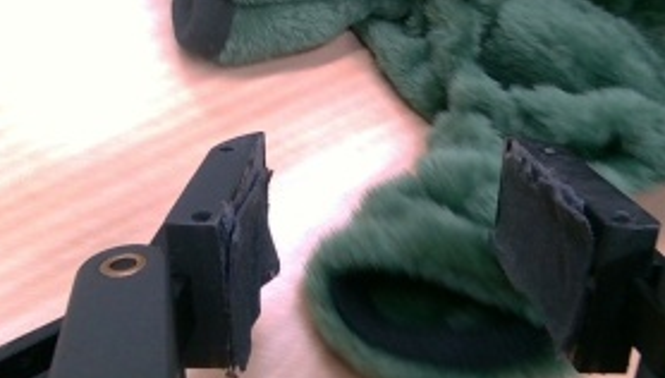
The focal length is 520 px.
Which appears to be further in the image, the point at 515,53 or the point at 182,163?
the point at 515,53

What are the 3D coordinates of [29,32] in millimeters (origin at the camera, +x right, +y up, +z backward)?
(-91, 47, -154)

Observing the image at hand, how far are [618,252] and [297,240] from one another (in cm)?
7.9

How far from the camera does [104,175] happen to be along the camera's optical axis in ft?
0.433

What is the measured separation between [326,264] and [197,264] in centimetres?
4.4

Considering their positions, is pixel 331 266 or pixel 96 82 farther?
pixel 96 82

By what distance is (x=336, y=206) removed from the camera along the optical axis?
0.142 m

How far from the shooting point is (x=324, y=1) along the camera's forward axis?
0.178 metres

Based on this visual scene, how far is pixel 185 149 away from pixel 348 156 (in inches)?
1.82

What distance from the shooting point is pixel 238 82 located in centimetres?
16.0

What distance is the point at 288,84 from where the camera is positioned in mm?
164

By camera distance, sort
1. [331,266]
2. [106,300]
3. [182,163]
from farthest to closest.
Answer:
1. [182,163]
2. [331,266]
3. [106,300]

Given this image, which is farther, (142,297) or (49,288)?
(49,288)

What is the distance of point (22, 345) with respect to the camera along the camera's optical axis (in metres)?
0.066

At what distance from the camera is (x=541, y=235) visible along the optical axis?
0.087m

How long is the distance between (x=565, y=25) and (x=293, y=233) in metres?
0.113

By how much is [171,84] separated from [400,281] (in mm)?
90

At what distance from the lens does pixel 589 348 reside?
0.250 feet

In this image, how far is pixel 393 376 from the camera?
0.114 metres

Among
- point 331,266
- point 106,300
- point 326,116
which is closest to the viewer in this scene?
point 106,300

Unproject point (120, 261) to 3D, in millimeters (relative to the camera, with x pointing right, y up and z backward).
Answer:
(-29, -10, -70)

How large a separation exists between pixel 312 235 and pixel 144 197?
0.043m

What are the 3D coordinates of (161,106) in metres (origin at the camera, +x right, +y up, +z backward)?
(-0.049, 0.024, -0.148)
